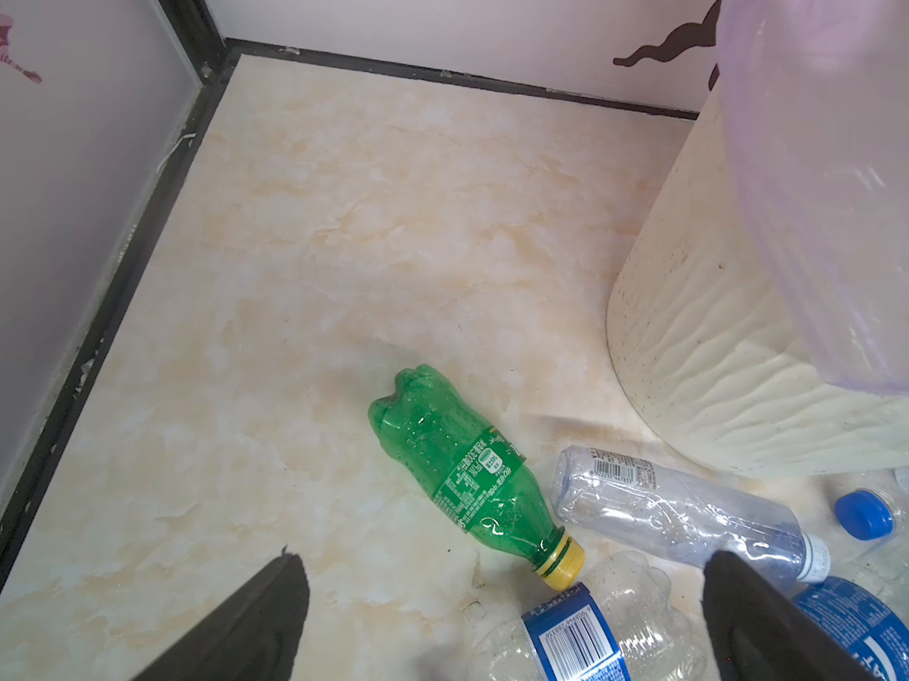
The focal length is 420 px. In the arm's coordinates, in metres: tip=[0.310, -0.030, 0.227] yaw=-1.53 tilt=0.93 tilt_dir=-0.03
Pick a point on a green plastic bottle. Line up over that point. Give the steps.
Green plastic bottle: at (470, 471)
Where the gripper would land: (468, 573)
Gap right in the picture ≈ -0.001 m
Gap up in the picture ≈ 0.052 m
Picture right, in the arm's axes = (cos(yaw), sin(yaw)) = (cos(-1.53), sin(-1.53)) = (0.041, -0.999)
Picture up, in the arm's axes = (-sin(yaw), cos(yaw)) = (0.999, 0.041)
Move = gap right × picture right + gap up × picture up = -0.001 × (0.041, -0.999) + 0.052 × (0.999, 0.041) = (0.052, 0.003) m
New position = tip + move = (0.310, -0.030) + (0.052, 0.003) = (0.362, -0.027) m
Distance to move = √(0.052² + 0.003²) = 0.052 m
Already lined up (within 0.02 m)? 0.052 ≥ 0.02, so no
